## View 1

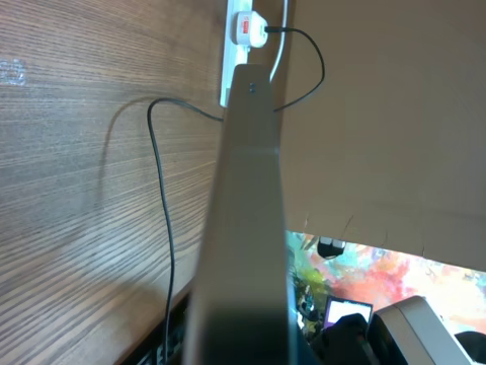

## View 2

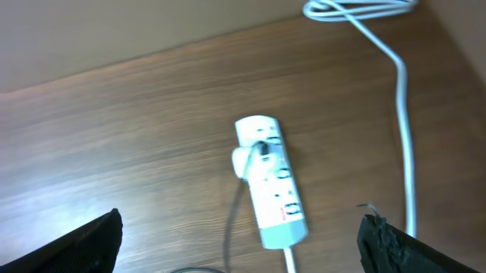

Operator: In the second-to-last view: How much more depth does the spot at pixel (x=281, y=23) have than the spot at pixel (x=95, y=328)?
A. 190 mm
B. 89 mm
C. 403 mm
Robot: C. 403 mm
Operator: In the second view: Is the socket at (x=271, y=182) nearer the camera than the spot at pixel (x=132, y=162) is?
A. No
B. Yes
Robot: B. Yes
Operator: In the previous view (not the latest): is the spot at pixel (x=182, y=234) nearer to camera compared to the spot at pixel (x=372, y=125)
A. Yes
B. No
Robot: A. Yes
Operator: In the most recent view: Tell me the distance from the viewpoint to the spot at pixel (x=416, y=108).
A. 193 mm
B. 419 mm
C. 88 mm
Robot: B. 419 mm
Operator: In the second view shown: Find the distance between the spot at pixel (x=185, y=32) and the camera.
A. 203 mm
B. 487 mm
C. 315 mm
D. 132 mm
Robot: B. 487 mm
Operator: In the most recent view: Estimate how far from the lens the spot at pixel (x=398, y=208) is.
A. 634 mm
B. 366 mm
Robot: B. 366 mm
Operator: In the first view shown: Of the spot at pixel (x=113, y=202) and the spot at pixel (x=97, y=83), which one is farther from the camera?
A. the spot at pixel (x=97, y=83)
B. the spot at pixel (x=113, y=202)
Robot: B. the spot at pixel (x=113, y=202)
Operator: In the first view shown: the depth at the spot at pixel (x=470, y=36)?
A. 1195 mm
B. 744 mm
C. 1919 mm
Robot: B. 744 mm
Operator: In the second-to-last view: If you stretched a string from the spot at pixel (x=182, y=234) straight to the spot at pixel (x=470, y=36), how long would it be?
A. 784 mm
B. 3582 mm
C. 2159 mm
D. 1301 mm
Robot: A. 784 mm
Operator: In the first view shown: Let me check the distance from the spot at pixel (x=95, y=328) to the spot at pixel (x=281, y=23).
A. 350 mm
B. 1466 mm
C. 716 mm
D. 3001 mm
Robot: C. 716 mm
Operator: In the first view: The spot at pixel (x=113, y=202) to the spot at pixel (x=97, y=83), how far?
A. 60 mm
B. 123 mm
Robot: B. 123 mm
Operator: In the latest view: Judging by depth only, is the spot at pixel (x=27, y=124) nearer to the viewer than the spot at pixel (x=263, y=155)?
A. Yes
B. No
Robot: B. No
